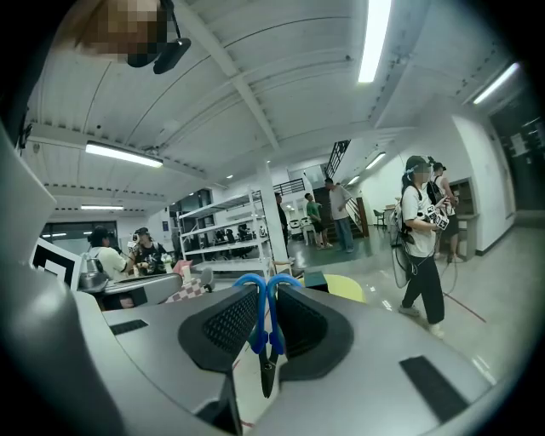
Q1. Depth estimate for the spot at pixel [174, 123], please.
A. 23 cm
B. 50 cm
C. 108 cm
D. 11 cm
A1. C.

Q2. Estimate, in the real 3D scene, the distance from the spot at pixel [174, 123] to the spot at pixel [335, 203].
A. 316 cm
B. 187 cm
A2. A.

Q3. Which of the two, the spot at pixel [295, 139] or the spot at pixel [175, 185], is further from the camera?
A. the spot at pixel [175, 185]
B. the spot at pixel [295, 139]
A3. A.

